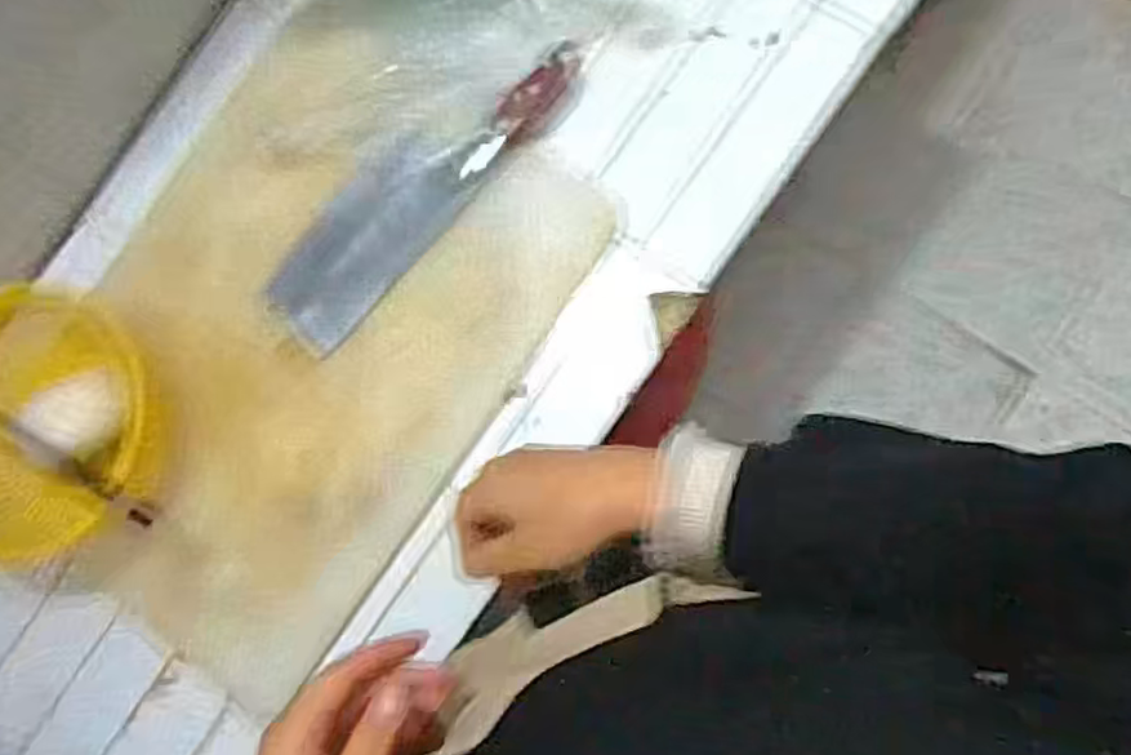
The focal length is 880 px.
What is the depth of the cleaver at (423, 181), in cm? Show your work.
Opposite edges: (574, 42), (293, 334)
Real size ~ 32.0 cm
Size in pixels = sqrt((574 - 293)**2 + (334 - 42)**2) = 405 px
Distance from the camera = focal length * real size / size in pixels = 880 * 32.0 / 405 = 69.5 cm
